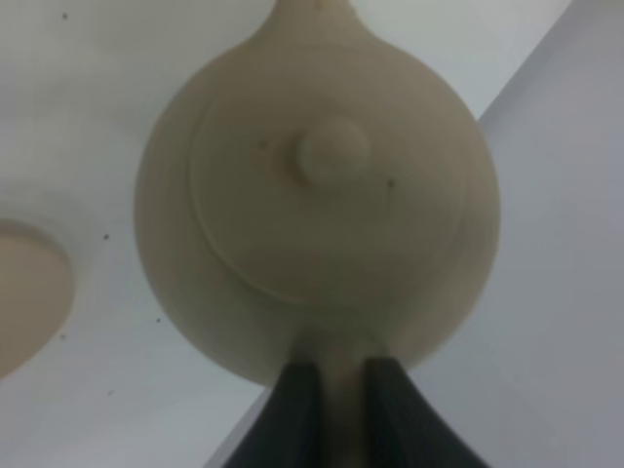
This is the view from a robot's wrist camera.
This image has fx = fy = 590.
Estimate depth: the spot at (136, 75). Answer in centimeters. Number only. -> 24.4
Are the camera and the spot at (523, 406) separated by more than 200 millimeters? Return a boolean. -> true
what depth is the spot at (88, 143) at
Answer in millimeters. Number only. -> 252
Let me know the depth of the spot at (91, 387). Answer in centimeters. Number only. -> 39.0
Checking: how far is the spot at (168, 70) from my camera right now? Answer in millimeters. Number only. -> 251
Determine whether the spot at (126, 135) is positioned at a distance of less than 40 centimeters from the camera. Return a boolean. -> true
